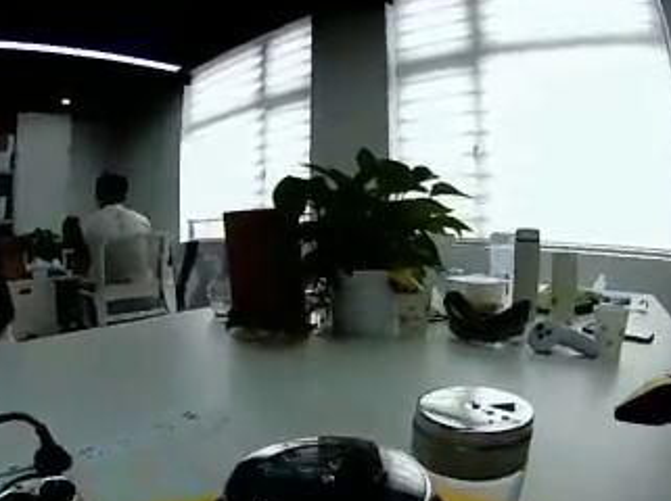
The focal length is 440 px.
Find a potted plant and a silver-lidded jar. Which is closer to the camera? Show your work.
Potted plant: pixel (371, 222), depth: about 81.9 cm
Silver-lidded jar: pixel (469, 431), depth: about 16.1 cm
Comparison: 16.1 < 81.9
Answer: silver-lidded jar
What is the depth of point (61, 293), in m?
2.429
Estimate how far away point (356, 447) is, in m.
0.133
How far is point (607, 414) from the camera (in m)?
0.429
